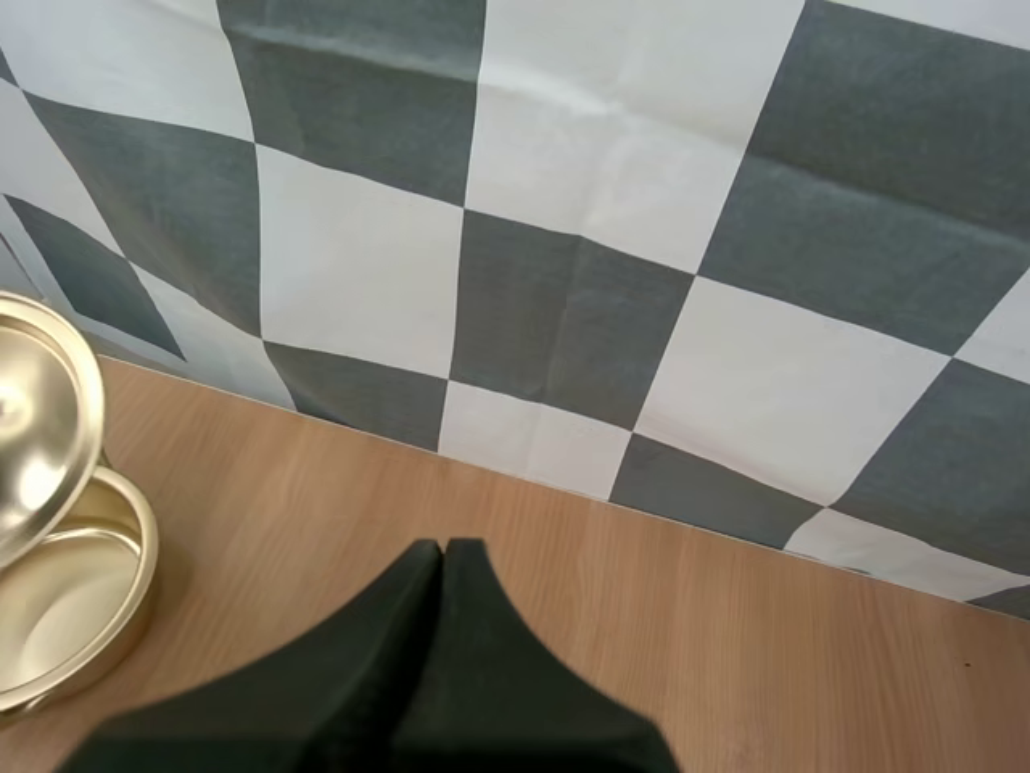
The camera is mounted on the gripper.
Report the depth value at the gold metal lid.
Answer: 0.361 metres
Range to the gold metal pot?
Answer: 0.418 metres
